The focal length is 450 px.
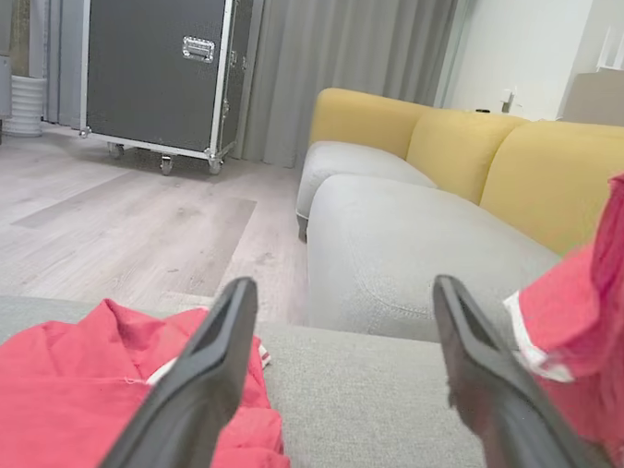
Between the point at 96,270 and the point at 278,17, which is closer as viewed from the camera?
the point at 96,270

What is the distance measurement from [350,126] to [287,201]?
0.668 metres

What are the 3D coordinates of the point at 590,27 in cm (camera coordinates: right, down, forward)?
(107.4, -80.1, 168.9)

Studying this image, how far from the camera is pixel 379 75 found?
3.497 m

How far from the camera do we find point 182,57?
2.402m

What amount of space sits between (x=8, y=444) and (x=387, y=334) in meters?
0.482

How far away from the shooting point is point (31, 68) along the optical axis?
3.130 m

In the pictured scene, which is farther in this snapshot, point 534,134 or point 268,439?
point 534,134

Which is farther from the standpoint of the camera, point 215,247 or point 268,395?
point 215,247

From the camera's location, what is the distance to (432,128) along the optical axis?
2.373 meters

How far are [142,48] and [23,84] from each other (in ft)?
2.890

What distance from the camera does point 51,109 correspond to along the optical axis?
340.1 centimetres

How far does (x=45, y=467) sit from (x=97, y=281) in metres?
1.145

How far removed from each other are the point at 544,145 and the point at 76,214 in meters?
1.629

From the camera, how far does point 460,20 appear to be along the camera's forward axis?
325.3 centimetres

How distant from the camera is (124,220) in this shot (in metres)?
1.758

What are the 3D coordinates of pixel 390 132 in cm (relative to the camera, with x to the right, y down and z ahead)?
(48.0, -61.6, 276.0)

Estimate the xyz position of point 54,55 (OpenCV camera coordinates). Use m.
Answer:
(-1.793, -1.246, 3.298)

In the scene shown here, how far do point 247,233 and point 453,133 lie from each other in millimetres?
1027

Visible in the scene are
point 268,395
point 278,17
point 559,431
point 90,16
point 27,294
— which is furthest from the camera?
point 278,17

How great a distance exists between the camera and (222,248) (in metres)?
1.650

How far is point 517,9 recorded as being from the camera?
7.661 feet

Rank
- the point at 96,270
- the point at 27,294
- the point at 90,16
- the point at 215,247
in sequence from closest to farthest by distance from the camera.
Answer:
1. the point at 27,294
2. the point at 96,270
3. the point at 215,247
4. the point at 90,16
